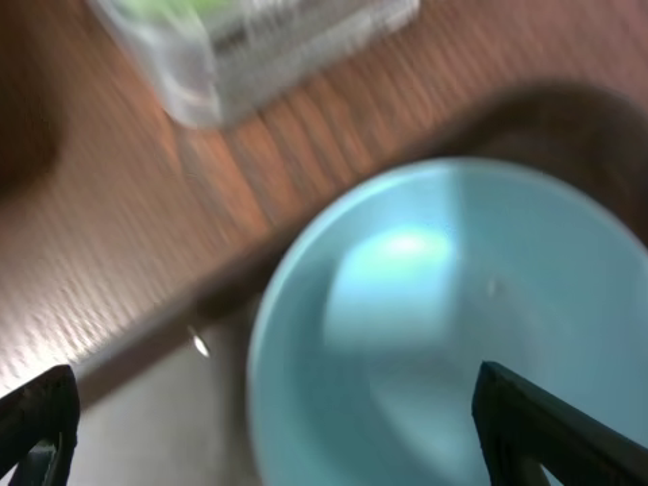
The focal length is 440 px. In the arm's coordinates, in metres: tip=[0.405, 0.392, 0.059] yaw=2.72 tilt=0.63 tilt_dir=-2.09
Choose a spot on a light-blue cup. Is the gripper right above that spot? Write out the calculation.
Light-blue cup: at (465, 265)
Where the gripper would land: (268, 376)
Offset right in the picture: about 0.073 m
Offset up in the picture: about 0.038 m
Picture right, in the arm's axes = (cos(yaw), sin(yaw)) = (cos(2.72), sin(2.72)) = (-0.912, 0.409)
Picture up, in the arm's axes = (-sin(yaw), cos(yaw)) = (-0.409, -0.912)
Move = offset right * picture right + offset up * picture up = 0.073 * (-0.912, 0.409) + 0.038 * (-0.409, -0.912) = (-0.082, -0.005) m
Target = tip + move = (0.405, 0.392) + (-0.082, -0.005) = (0.323, 0.387) m
Length of the move = sqrt((-0.082)^2 + (-0.005)^2) = 0.082 m
Lined up (within 0.02 m)? 0.082 >= 0.02, so no
